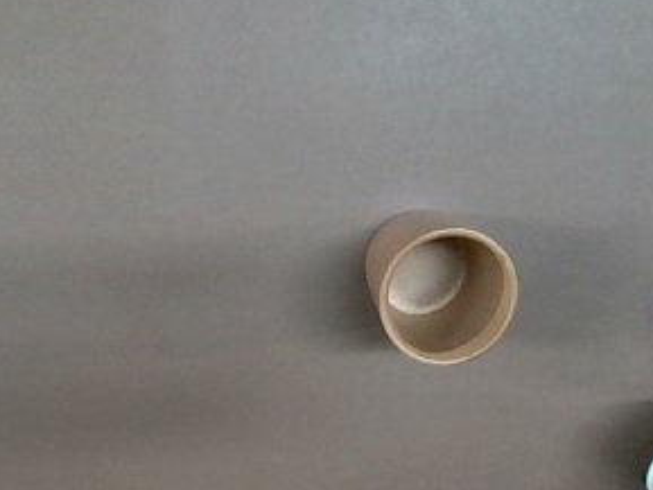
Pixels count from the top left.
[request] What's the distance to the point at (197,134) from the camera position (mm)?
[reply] About 618 mm.
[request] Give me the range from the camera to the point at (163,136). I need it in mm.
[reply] Maybe 618 mm.
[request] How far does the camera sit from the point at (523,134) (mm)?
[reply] I'd say 623 mm.
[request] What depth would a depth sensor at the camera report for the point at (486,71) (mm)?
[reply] About 617 mm.
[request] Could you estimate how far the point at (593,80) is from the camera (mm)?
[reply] Estimated at 619 mm.
